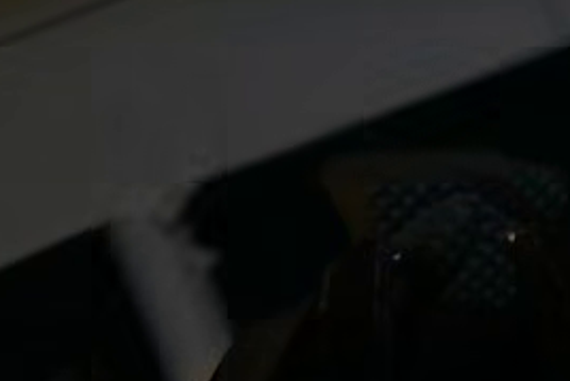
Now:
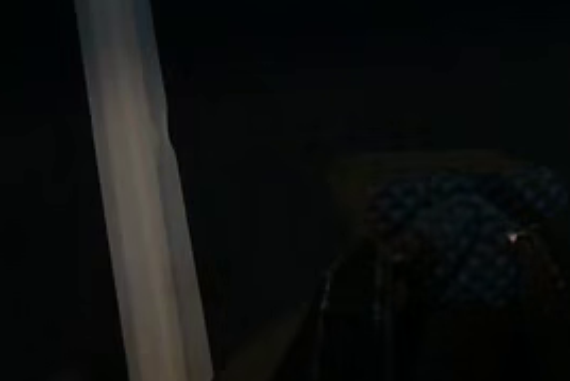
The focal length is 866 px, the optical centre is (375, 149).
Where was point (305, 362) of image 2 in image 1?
on the gripper
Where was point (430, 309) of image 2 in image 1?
on the gripper
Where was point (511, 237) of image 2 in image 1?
on the gripper
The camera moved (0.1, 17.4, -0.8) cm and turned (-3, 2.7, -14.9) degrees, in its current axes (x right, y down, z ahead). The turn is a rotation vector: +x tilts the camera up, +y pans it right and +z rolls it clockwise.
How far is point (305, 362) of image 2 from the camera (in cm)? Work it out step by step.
In image 1: it moves with the camera, so can't triangulate
Depth ≈ 8.3 cm
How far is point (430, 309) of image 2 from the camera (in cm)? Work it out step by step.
In image 1: it moves with the camera, so can't triangulate
Depth ≈ 9.1 cm
